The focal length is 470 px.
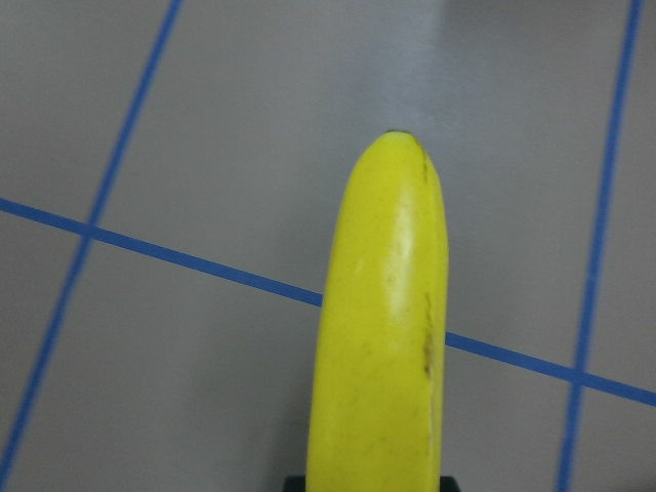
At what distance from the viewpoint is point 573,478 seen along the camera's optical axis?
34.4 centimetres

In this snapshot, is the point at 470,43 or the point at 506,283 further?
the point at 470,43

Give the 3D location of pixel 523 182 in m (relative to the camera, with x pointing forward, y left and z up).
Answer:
(0.393, -0.162, 0.051)

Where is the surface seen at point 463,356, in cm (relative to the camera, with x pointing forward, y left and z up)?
(37.1, -10.6, -8.8)

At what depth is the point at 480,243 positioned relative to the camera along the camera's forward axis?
15.25 inches

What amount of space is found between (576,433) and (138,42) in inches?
20.43

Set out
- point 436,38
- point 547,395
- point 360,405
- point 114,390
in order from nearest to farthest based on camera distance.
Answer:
point 360,405
point 547,395
point 114,390
point 436,38

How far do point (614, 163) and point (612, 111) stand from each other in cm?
4.6

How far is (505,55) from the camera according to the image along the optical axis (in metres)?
0.417

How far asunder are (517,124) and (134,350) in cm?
38.0

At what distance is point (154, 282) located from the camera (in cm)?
41.7

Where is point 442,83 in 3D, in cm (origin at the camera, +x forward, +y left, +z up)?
(41.9, -10.1, 14.3)

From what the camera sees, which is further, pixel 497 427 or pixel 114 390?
pixel 114 390

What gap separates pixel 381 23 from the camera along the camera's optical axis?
0.439 metres

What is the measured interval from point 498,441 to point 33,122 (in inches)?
20.14

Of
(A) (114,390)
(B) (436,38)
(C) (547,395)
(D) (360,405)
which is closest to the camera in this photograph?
(D) (360,405)

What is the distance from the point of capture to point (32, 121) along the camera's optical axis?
0.467 m

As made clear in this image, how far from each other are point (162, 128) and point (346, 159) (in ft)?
0.587

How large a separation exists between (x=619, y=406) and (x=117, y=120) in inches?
19.46

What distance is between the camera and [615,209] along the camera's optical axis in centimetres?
37.9

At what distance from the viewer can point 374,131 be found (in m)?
0.418

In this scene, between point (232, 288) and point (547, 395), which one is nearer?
point (547, 395)

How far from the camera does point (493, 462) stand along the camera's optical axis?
0.353 meters
